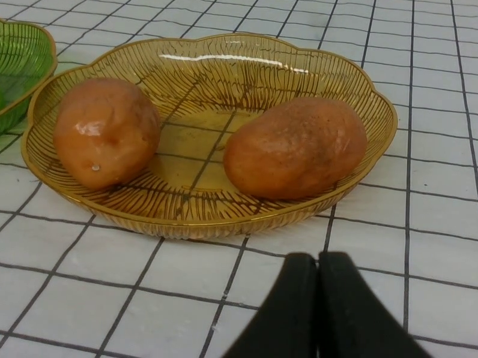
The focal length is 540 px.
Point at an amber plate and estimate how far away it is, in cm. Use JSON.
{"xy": [214, 78], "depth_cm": 47.1}
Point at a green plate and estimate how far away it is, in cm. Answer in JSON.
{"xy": [14, 44], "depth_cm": 48.4}
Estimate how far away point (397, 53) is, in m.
0.571
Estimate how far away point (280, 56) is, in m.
0.471
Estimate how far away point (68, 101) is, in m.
0.342
